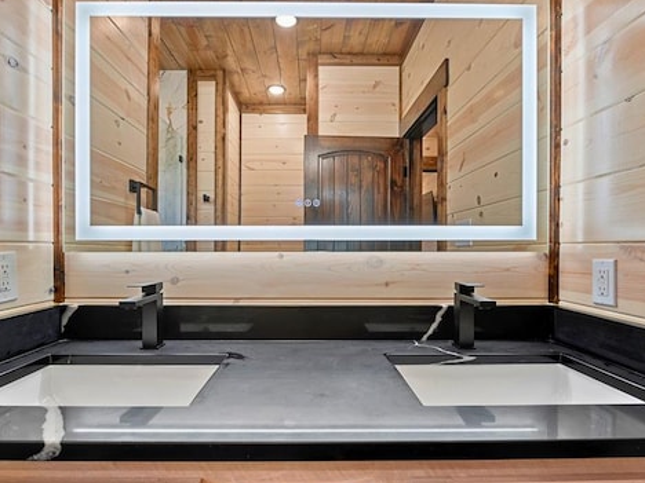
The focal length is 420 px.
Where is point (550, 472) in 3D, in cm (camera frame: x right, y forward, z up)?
(34, 65, -35)

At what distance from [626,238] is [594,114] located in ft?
1.10

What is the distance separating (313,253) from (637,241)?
790mm

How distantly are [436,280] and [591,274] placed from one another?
390 mm

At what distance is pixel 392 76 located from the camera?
1305mm

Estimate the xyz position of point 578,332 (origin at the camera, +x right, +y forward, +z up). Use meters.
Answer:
(0.68, 1.15, -0.24)

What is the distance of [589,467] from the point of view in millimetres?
651

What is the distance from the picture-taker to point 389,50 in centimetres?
131

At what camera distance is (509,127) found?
1.32 m

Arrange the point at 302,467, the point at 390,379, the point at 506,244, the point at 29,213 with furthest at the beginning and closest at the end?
the point at 506,244
the point at 29,213
the point at 390,379
the point at 302,467

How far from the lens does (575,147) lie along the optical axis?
1178 millimetres

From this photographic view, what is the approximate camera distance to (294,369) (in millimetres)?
962

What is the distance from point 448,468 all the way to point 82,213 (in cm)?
119

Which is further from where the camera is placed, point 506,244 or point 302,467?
point 506,244

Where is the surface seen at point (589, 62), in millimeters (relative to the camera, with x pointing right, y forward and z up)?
(694, 1113, 468)

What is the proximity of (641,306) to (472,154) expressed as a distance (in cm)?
62

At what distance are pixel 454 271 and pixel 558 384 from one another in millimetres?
386

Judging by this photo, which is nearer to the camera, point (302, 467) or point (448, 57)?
point (302, 467)

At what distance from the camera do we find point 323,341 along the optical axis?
1.22m

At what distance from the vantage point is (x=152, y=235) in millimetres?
1259

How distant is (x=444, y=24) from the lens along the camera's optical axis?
130cm

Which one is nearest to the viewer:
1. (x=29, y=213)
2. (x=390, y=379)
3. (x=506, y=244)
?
(x=390, y=379)

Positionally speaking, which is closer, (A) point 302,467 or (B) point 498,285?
(A) point 302,467
